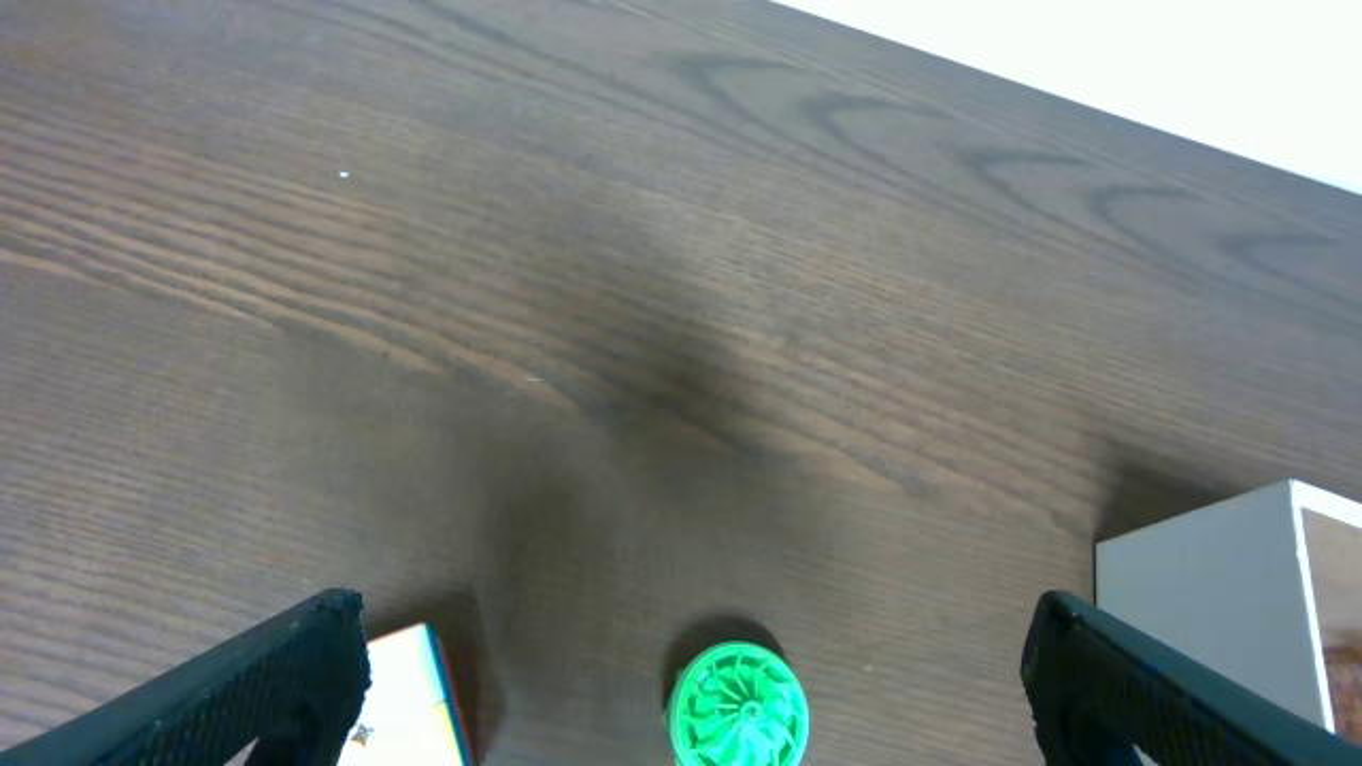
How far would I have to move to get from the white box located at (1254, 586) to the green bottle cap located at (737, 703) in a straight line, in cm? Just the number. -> 19.7
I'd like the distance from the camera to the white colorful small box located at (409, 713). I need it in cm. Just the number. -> 20.7
